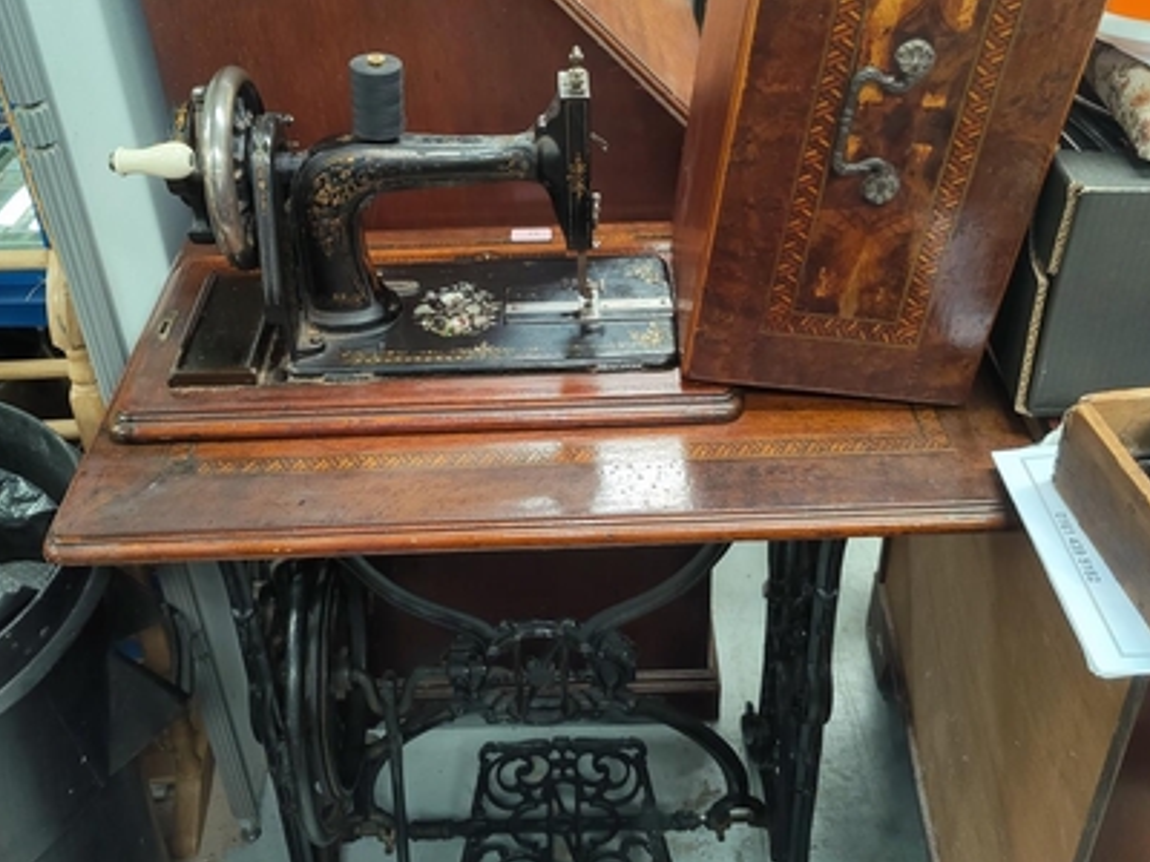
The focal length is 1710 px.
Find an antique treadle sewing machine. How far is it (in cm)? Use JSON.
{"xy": [484, 670], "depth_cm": 146.3}
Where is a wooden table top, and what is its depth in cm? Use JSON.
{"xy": [547, 487], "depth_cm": 124.4}
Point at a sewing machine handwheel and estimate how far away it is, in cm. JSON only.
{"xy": [228, 162], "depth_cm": 124.6}
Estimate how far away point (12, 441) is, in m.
1.559
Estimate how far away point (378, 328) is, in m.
1.375
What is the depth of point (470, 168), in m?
1.325
